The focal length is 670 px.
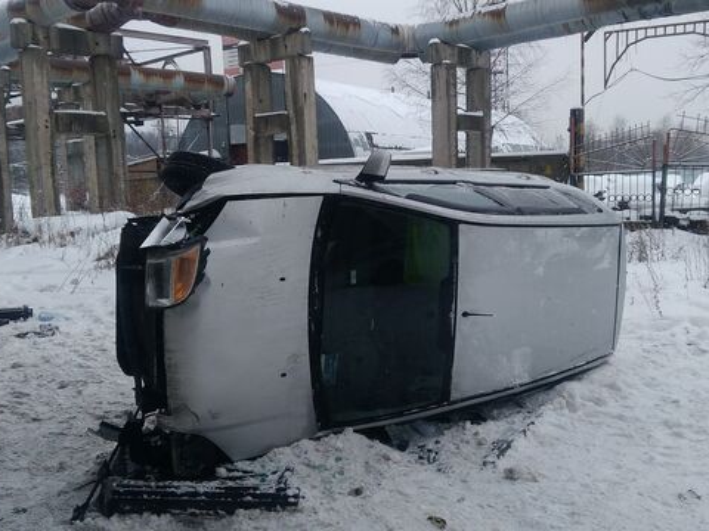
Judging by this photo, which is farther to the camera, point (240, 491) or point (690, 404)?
point (690, 404)

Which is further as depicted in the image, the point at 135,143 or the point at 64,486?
the point at 135,143

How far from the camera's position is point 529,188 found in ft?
13.8

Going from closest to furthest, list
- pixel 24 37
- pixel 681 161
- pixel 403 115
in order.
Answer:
pixel 24 37
pixel 681 161
pixel 403 115

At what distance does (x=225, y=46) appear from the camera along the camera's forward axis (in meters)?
33.0

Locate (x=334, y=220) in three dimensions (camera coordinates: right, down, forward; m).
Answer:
(-0.09, -0.21, 3.11)

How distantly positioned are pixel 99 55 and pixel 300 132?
150 inches

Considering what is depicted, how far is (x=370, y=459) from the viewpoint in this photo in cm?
317

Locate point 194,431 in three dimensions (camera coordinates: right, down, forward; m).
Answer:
(-0.67, 0.70, 2.85)

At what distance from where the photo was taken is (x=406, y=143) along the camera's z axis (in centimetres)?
2959

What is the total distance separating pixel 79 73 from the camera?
16.4 metres

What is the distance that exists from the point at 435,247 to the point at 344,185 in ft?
1.83

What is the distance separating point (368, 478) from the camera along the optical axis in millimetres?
3021

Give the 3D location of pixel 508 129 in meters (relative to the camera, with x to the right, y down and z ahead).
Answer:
(7.92, -7.01, 34.32)

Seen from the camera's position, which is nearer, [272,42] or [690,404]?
[690,404]

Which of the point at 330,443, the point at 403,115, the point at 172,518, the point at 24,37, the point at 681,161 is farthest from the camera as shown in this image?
the point at 403,115

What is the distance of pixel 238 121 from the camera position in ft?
98.0

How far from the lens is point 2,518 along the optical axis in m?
2.89

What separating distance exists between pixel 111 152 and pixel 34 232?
6.71 ft

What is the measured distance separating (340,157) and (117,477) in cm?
2533

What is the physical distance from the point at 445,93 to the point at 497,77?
57.1ft

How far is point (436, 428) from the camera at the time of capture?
3650 mm

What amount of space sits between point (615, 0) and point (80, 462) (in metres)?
10.2
